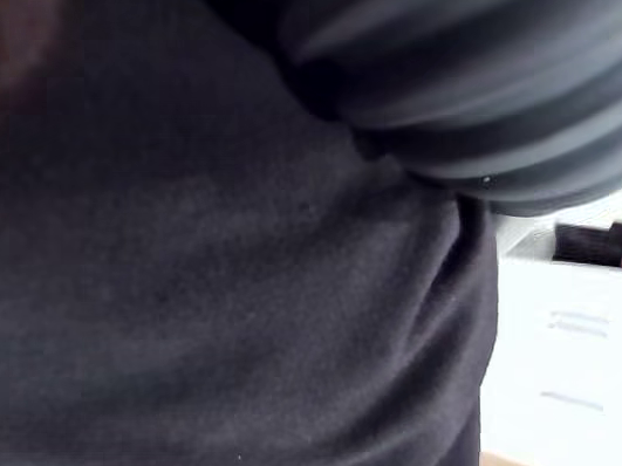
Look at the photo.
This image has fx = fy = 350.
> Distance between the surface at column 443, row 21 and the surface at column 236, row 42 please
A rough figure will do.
approx. 29 mm
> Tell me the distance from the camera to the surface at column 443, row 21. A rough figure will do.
approx. 51 mm
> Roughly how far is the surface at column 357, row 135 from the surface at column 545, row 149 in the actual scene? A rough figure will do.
approx. 35 mm
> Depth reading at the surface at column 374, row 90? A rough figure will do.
approx. 55 mm
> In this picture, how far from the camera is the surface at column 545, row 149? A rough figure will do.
approx. 64 mm
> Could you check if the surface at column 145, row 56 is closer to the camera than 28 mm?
no
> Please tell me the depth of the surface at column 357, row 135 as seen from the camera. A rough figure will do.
approx. 60 mm
